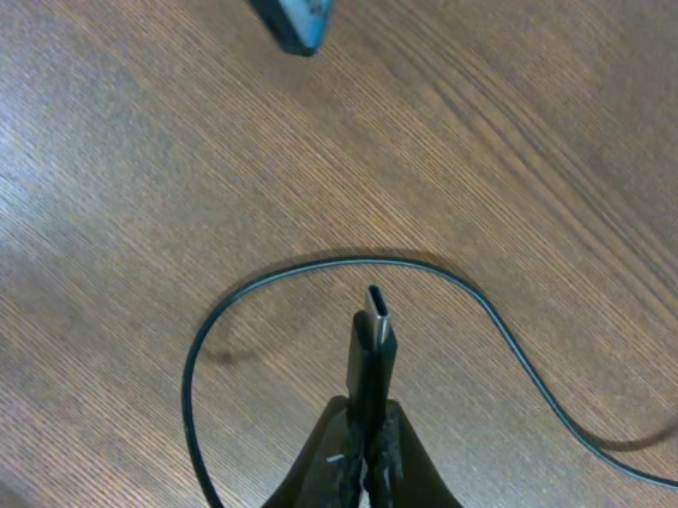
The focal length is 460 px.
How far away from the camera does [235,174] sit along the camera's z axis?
0.832 ft

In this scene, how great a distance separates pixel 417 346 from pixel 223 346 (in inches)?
4.11

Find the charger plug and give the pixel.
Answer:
[379,322]

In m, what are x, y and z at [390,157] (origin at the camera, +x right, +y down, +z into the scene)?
(0.029, -0.055, 0.258)

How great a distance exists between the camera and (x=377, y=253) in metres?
0.255

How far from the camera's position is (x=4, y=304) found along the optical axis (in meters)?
0.244

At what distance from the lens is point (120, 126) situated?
9.94 inches

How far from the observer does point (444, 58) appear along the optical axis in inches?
10.39

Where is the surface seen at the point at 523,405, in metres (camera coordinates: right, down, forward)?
(0.105, 0.086, 0.253)

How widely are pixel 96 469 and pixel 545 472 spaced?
24.1cm

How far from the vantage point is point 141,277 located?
248 millimetres

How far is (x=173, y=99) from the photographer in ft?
0.836

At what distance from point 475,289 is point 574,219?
0.244 feet

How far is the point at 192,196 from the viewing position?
252mm

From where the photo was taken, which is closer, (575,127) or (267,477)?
(267,477)

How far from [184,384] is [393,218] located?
142 millimetres
